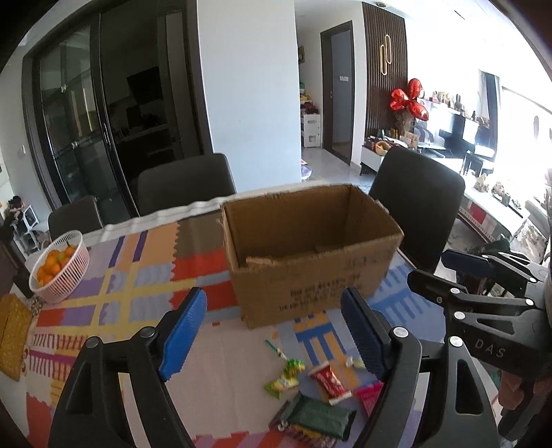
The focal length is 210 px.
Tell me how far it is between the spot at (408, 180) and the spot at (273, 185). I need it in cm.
102.2 cm
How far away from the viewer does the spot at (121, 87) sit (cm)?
That's 208.7 cm.
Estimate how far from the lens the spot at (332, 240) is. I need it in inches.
Depth: 17.0 in.
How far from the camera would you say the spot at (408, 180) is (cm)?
Depth: 66.2 cm.
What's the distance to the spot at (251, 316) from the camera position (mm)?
286 mm from the camera.
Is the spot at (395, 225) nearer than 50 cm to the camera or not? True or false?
true
